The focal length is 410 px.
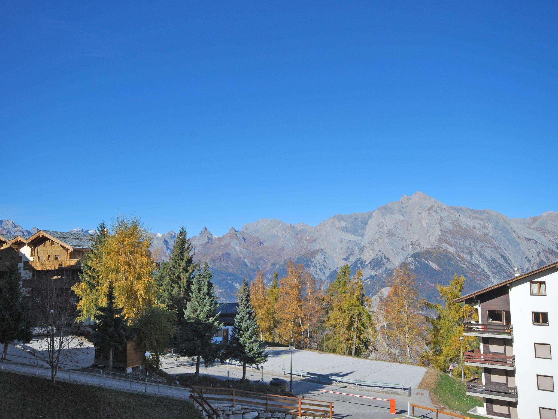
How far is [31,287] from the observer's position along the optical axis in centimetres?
4647

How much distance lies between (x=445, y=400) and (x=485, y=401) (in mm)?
3027

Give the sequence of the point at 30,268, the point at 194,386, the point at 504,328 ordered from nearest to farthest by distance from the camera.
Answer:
the point at 194,386, the point at 504,328, the point at 30,268

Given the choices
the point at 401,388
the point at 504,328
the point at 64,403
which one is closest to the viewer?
the point at 64,403

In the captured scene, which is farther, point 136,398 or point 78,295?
point 78,295

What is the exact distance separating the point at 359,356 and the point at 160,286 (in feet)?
96.4

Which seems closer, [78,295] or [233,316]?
[78,295]

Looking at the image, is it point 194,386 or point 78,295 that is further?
point 78,295

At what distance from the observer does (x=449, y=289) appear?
159 ft

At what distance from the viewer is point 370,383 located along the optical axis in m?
36.4

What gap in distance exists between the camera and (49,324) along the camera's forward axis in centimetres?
2559

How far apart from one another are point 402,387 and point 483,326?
9.12 meters

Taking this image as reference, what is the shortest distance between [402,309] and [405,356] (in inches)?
329

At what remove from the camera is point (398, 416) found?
26828mm

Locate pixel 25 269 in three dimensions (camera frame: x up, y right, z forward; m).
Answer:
(-7.63, -32.10, 52.22)

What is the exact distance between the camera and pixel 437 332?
5150 centimetres

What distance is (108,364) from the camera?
26.9m

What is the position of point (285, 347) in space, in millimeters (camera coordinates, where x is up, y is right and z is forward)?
(-19670, 951, 58844)

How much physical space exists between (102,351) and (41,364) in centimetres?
350

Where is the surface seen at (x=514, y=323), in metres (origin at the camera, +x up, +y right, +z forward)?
(-8.46, 17.42, 30.56)

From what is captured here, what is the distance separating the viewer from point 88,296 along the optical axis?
38438 millimetres

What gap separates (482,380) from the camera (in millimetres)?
32250

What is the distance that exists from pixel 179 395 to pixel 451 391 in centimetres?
2589
